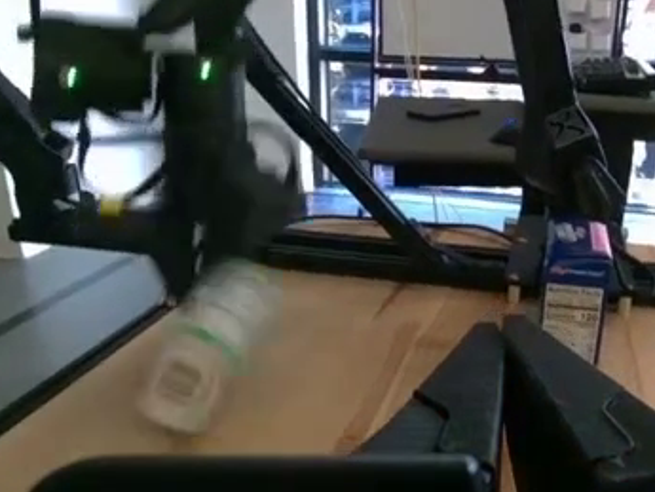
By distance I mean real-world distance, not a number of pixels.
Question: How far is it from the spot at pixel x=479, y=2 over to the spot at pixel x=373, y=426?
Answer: 3180 millimeters.

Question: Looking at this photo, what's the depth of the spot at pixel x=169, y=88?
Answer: 446 millimeters.

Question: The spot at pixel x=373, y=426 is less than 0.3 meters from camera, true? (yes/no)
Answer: No.

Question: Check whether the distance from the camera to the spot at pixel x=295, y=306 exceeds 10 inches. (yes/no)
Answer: Yes.

